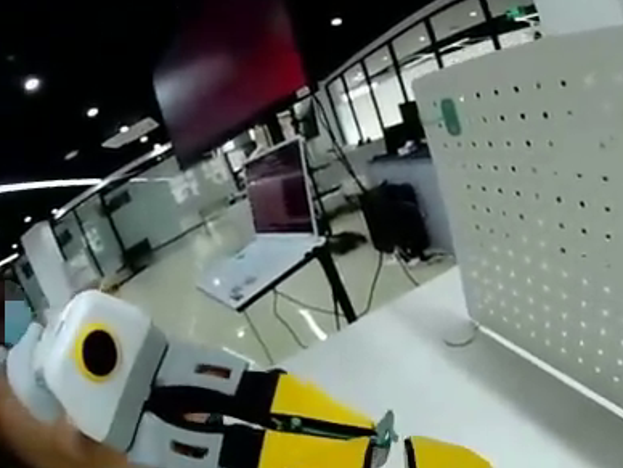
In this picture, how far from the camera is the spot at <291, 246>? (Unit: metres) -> roughly 0.81 metres
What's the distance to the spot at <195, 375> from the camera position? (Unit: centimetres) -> roughly 15 centimetres
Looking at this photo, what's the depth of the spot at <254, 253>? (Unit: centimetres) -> roughly 93 centimetres
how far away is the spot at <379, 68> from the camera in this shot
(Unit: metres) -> roughly 4.79 metres
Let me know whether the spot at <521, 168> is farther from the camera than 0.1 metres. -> yes
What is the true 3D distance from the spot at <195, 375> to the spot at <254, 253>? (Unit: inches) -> roughly 31 inches
